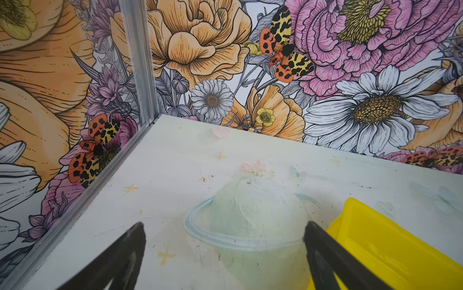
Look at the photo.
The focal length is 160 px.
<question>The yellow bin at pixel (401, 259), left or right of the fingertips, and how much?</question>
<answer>Around 0.252 m right.</answer>
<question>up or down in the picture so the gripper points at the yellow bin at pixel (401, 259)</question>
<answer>Direction: down.</answer>
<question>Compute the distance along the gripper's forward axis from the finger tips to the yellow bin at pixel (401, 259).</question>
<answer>Approx. 0.075 m.</answer>
